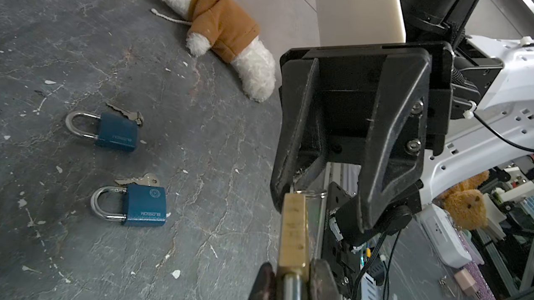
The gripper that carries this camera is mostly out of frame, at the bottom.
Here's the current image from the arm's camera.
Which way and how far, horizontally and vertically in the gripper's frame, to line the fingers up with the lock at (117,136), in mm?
left 180, down 55
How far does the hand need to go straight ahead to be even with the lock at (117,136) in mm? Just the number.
195
